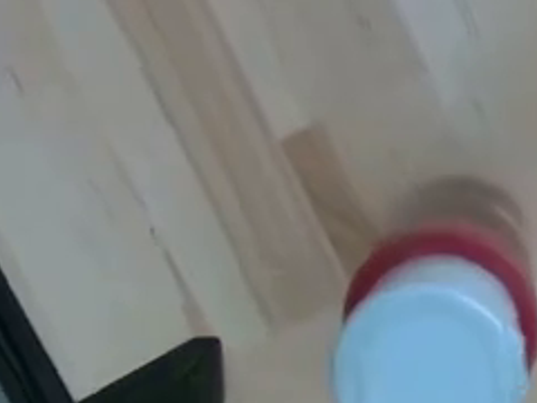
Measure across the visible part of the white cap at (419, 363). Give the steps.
Physical span ≈ 2.6 cm
Edge pixels: (334, 363), (524, 363)
Apparent span = 524 - 334 = 190 px
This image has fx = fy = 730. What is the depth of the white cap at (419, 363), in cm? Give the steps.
Depth = focal length × physical span / apparent span = 730 × 2.6 / 190 = 10.0 cm
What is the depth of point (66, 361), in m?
0.221
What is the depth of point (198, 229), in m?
0.205
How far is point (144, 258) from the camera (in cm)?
21.0
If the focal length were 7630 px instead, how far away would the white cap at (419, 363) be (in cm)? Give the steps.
Depth = focal length × physical span / apparent span = 7630 × 2.6 / 190 = 104.4 cm
